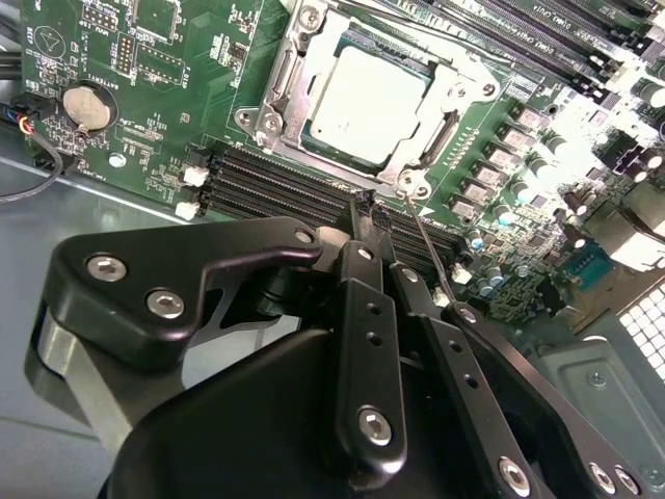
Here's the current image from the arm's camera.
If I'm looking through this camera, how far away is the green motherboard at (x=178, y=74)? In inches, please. 7.0 inches
